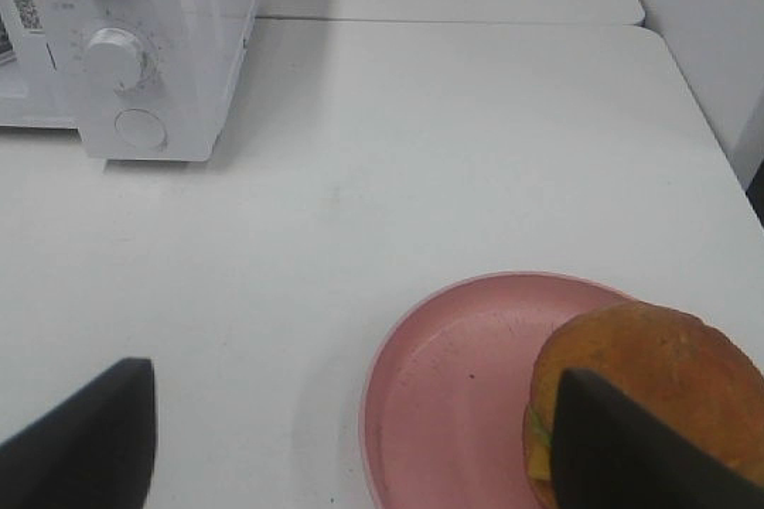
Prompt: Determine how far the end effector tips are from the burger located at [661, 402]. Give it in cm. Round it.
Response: 21 cm

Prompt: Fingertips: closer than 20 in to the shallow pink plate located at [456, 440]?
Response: yes

